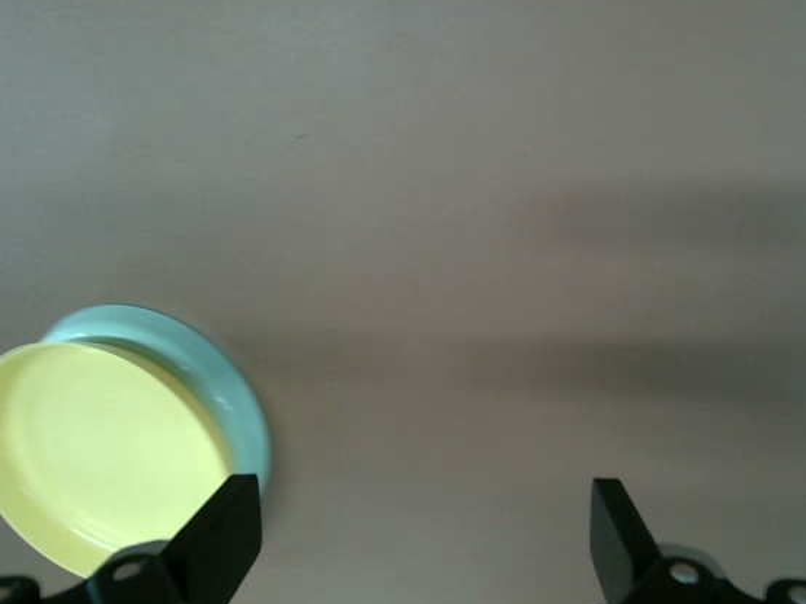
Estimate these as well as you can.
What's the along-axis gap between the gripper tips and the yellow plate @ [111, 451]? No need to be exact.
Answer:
20 cm
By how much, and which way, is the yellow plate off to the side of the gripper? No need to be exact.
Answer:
left 23 cm
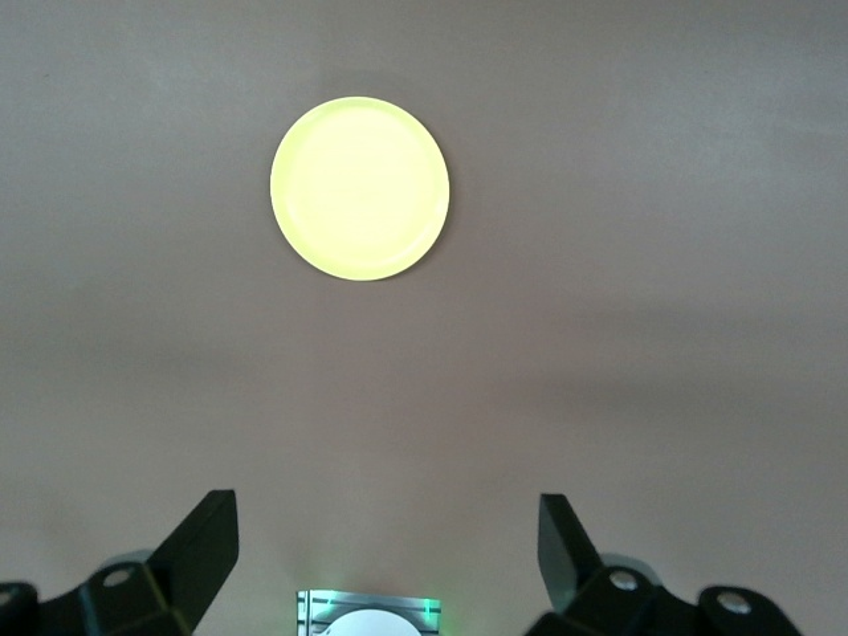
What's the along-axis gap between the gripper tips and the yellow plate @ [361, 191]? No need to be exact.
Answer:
40 cm
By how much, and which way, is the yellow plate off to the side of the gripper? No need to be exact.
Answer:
left 6 cm
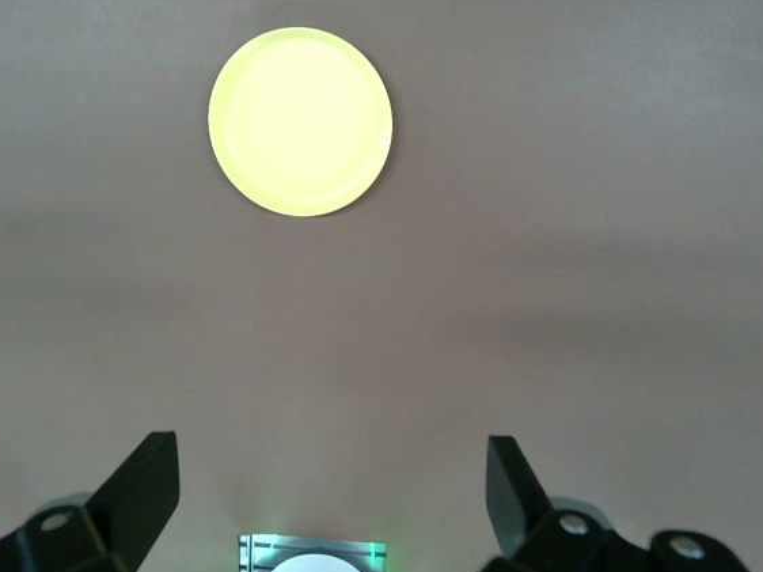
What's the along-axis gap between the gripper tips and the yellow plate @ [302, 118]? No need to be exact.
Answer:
40 cm
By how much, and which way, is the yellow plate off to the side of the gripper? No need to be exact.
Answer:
left 6 cm
